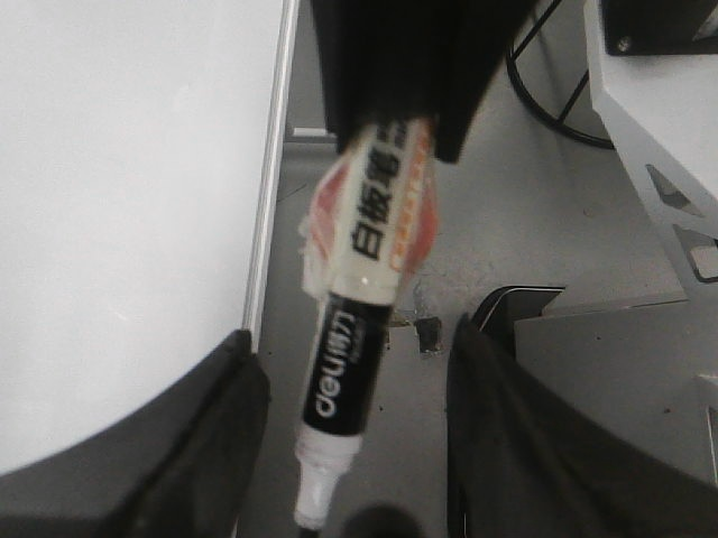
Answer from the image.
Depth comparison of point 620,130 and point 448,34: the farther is point 620,130.
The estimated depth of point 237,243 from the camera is 40.7 centimeters.
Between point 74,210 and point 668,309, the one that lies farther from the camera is point 668,309.
